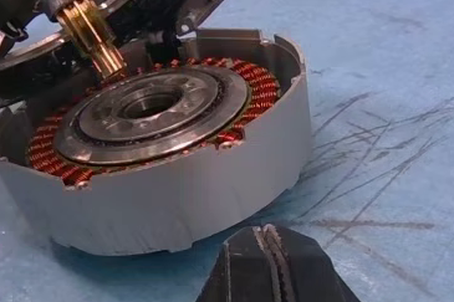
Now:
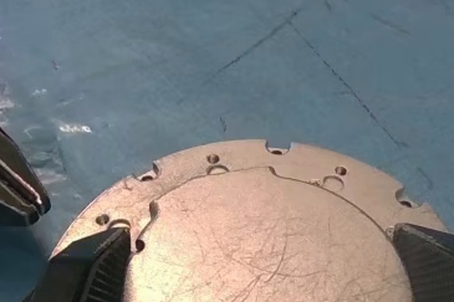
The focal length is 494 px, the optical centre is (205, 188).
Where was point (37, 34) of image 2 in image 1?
out of view
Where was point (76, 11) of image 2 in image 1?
out of view
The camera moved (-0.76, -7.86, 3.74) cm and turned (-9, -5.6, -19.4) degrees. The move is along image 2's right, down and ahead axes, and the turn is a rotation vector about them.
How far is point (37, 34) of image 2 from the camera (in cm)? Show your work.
Match in image 1: out of view, so can't triangulate
Depth ~ 23.2 cm
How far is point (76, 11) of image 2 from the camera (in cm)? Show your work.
Match in image 1: out of view, so can't triangulate
Depth ~ 24.4 cm
